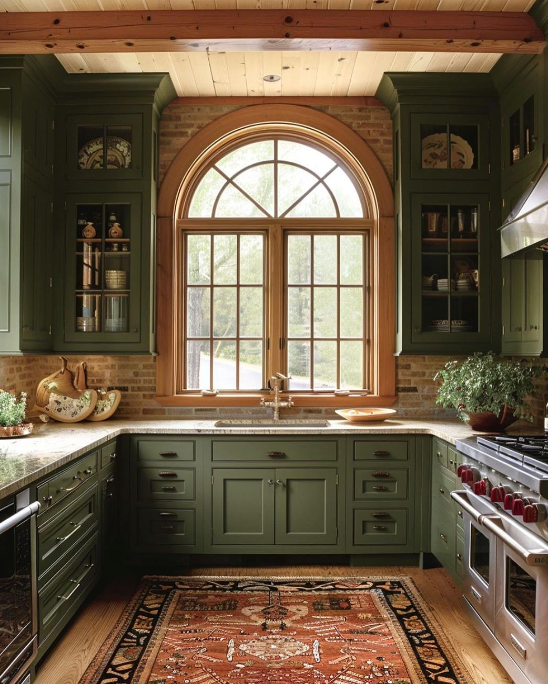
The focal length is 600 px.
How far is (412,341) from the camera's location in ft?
13.2

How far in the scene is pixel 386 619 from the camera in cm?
302

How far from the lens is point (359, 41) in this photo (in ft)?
10.4

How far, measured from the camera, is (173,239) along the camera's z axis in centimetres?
433

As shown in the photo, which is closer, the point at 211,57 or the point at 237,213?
the point at 211,57

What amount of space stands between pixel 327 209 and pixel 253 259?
0.66m

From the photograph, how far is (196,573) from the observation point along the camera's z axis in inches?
145

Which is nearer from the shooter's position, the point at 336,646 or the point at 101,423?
the point at 336,646

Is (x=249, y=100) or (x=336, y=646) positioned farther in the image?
(x=249, y=100)

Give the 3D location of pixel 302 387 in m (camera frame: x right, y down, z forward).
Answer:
(0.21, 0.33, 4.41)

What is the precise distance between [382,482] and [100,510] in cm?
170

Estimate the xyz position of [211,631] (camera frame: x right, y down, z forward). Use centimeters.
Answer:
(-30, 140, 290)

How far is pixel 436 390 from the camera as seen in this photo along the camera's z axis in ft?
14.2

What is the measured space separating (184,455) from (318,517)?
917 millimetres

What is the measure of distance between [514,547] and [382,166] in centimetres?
290

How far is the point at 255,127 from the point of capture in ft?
14.4

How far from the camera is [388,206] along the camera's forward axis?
14.2 ft

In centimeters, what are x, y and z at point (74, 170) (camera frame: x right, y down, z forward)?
(-133, -115, 404)

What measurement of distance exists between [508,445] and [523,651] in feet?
2.85

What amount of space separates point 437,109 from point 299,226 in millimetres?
1207

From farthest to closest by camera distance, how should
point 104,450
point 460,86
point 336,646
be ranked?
point 460,86 → point 104,450 → point 336,646

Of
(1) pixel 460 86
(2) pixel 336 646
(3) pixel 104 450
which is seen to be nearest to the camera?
(2) pixel 336 646

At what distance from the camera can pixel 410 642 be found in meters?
2.79
